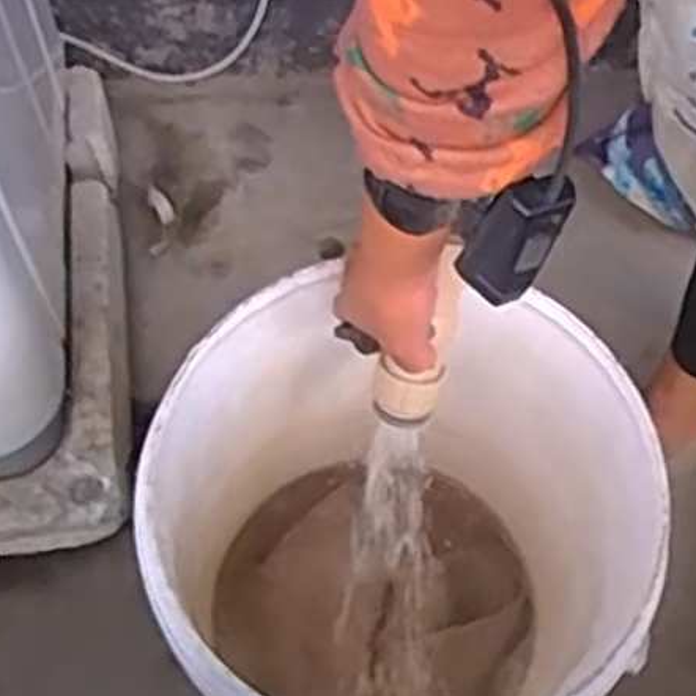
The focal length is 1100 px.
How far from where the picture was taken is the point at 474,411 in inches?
34.61

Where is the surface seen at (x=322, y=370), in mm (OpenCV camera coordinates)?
(-20, 17, 839)

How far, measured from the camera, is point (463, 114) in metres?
0.438

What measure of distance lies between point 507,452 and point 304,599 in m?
0.210

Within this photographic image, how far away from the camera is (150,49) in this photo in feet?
3.755

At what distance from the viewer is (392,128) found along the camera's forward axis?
0.453 meters

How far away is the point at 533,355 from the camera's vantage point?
0.722 metres

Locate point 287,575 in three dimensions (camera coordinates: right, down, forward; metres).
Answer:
(-0.051, 0.192, 0.932)

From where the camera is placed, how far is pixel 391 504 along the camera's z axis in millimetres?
752

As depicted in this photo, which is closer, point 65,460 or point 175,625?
point 175,625

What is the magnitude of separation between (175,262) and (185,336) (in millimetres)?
82

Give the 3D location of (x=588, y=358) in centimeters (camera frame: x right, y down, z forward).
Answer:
(14.6, 0.6, 66.6)

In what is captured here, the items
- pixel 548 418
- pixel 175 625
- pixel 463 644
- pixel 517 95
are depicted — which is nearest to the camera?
pixel 517 95

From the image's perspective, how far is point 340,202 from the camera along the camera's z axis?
3.839 ft

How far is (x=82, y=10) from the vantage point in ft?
3.616

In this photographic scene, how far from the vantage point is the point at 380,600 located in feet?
3.005

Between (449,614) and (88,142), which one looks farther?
(88,142)

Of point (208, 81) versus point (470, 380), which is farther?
point (208, 81)

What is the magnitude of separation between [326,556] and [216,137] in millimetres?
482

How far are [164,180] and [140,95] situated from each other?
0.092 metres

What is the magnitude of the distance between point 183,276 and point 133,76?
21.6 centimetres

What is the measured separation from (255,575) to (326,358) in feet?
0.730

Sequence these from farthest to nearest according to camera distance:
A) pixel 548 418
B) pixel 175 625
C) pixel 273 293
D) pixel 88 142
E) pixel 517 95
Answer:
pixel 88 142
pixel 548 418
pixel 273 293
pixel 175 625
pixel 517 95
